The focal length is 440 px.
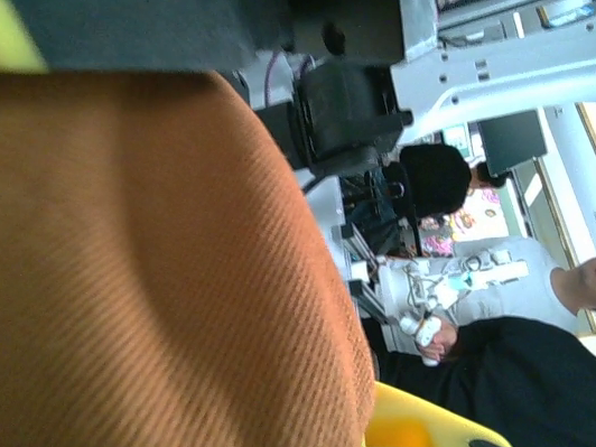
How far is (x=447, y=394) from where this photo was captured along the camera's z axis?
0.917 meters

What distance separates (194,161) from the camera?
2.67 inches

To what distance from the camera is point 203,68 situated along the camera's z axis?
0.073 metres

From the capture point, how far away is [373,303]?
0.909 meters

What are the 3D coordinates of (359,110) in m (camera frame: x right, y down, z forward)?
(0.046, -0.085, 0.333)

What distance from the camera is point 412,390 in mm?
990

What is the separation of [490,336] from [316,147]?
2.671ft

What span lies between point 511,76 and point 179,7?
32.2cm

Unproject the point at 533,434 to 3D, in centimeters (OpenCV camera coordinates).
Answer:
(44.1, 39.3, 80.7)

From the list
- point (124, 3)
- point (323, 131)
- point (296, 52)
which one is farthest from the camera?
point (323, 131)

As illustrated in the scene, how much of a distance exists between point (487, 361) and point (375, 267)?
1.022ft

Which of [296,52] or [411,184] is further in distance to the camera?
[411,184]

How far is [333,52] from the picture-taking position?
84 millimetres

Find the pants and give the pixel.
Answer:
(140, 295)

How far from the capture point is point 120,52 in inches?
2.53

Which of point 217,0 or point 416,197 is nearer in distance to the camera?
point 217,0

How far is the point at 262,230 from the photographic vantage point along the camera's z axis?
0.061 meters

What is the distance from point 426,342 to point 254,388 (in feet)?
3.386
